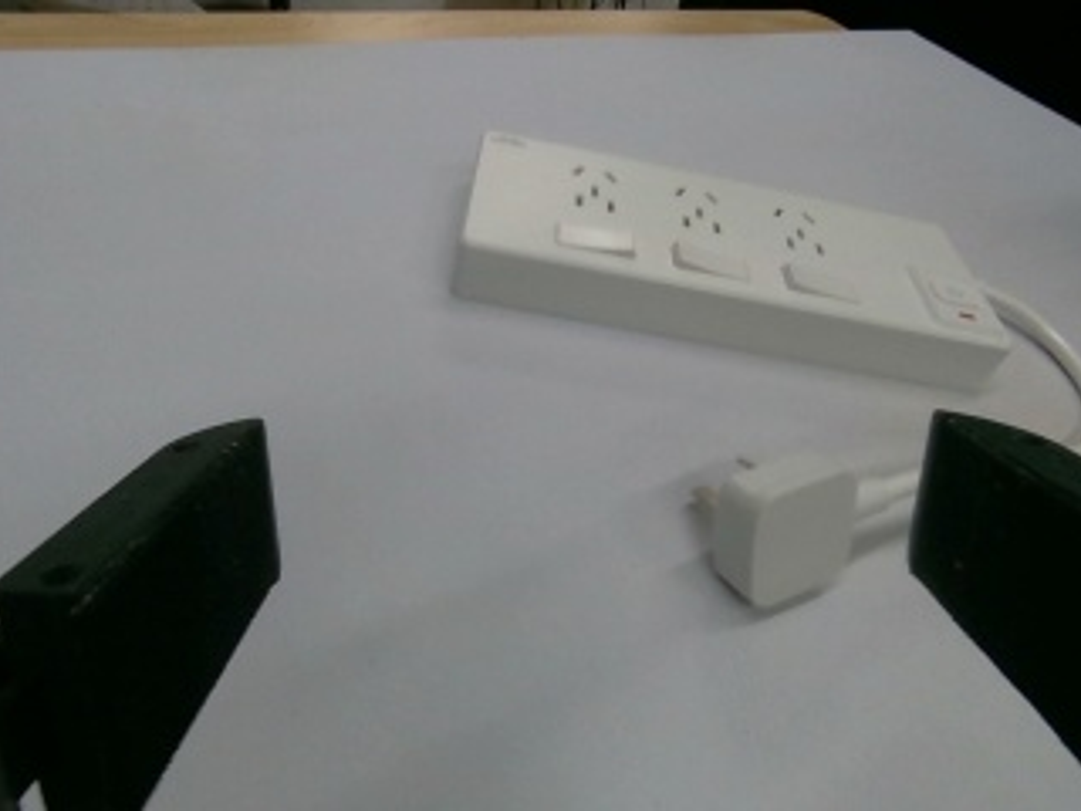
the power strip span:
20.9 cm
